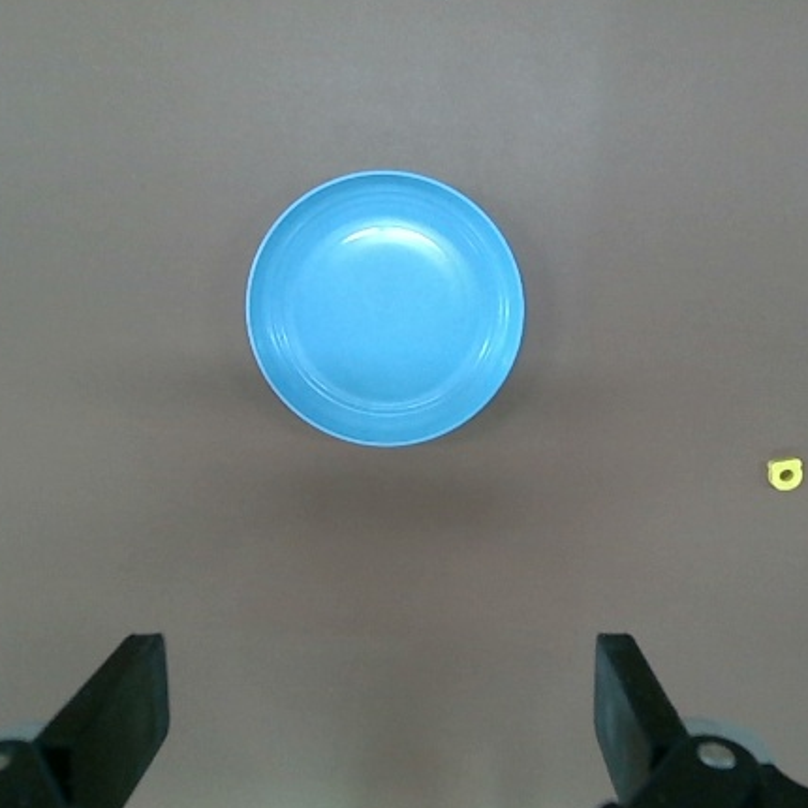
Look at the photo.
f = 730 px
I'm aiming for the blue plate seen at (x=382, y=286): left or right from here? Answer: Left
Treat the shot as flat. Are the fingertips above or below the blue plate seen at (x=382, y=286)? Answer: Below
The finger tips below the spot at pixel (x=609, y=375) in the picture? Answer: Yes
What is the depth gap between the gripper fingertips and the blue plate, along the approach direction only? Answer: About 14.8 inches
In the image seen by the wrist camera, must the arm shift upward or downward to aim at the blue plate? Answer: Up
